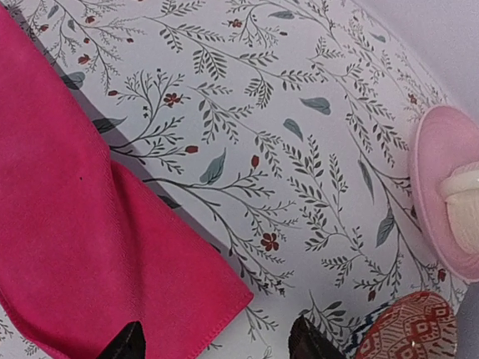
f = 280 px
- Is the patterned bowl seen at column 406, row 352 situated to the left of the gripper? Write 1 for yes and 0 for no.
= 0
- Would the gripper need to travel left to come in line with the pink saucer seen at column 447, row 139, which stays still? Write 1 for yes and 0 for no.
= 0
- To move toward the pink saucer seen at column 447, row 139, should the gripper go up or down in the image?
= up
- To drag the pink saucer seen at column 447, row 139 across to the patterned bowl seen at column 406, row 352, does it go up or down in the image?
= down
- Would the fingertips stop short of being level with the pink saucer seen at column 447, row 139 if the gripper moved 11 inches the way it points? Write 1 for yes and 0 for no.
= 0
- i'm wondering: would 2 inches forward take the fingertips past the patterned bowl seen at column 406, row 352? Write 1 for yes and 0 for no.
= 1
